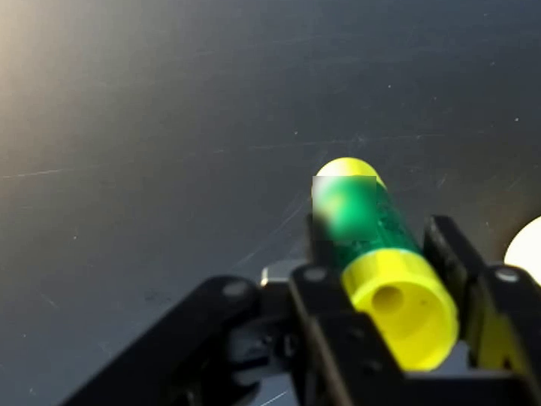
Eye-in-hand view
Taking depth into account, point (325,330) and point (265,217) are twenty-nine centimetres apart.
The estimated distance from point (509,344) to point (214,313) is six centimetres.
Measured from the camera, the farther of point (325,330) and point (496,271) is point (496,271).
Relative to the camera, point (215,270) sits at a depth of forty-one centimetres.
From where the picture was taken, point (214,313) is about eleven centimetres away.
